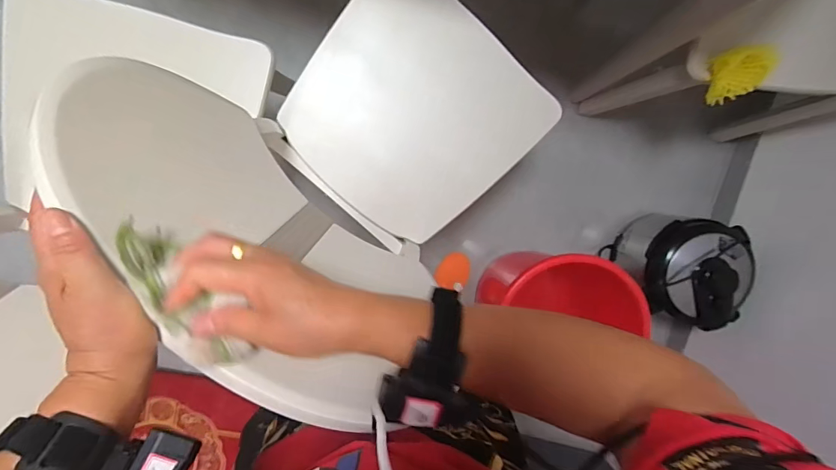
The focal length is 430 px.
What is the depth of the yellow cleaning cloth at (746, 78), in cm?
75.6
